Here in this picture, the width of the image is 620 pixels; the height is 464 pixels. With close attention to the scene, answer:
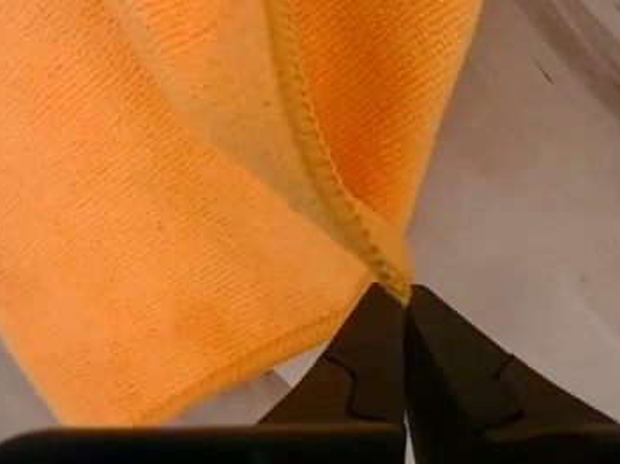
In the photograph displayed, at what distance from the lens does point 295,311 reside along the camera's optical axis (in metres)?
0.179

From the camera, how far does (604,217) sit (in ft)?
0.495

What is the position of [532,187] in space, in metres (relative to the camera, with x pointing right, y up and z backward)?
(0.061, 0.012, -0.153)

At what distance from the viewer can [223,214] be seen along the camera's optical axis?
17.4 cm

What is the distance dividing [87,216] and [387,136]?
0.320 ft

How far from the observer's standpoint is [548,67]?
14.0cm

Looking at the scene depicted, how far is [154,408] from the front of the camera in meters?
0.202

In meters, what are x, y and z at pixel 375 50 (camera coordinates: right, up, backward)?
(0.017, 0.046, -0.142)

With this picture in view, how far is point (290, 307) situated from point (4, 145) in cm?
10.0

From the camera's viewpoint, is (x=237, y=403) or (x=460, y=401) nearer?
(x=460, y=401)

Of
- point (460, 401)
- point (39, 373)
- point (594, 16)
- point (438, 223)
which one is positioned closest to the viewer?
point (460, 401)

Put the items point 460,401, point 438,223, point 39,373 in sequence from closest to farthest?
point 460,401 < point 438,223 < point 39,373

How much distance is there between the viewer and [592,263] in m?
0.156

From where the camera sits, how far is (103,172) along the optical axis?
6.98 inches

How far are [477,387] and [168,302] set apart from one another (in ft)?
0.446

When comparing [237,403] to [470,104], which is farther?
[237,403]

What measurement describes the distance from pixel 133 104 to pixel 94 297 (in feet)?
0.212

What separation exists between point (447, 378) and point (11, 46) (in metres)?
0.161

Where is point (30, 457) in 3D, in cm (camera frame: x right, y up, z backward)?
(-1.7, -1.4, -3.7)

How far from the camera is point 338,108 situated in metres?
0.150

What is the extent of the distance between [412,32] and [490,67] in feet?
0.078

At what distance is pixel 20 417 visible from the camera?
0.234 meters
